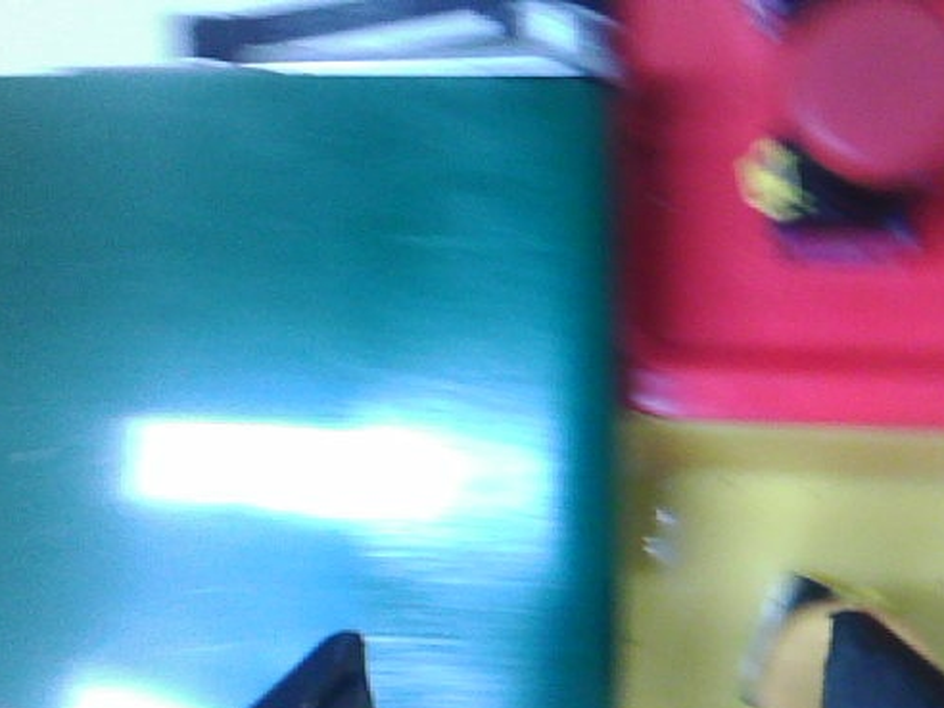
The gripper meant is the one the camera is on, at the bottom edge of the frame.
Prompt: Approach-axis distance from fingertips to the red button at (877,96), please. In millimeters, please. Digits only.
Response: 112

Prompt: gripper has to go left to reach the red button at (877,96)?
Response: no

